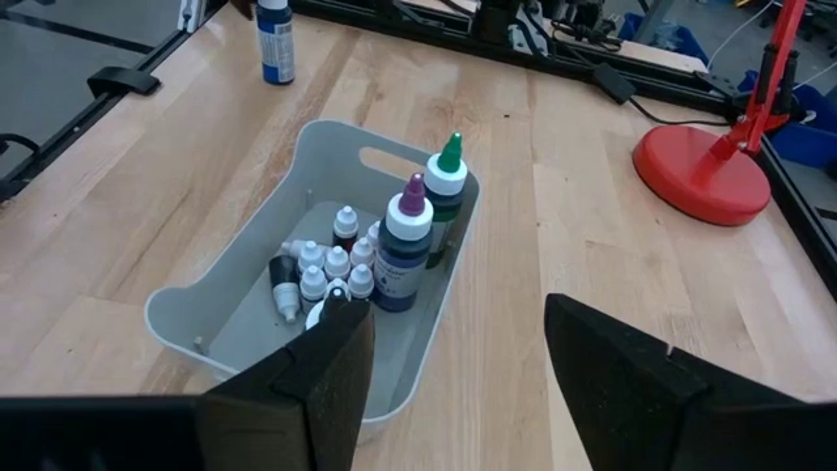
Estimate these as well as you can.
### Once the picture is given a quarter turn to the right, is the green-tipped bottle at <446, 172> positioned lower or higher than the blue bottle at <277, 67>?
lower

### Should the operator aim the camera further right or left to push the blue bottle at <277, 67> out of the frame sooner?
right

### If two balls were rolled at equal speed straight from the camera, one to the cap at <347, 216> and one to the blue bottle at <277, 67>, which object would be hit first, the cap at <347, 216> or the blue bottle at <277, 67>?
the cap

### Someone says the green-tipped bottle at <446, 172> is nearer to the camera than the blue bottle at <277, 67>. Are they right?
yes

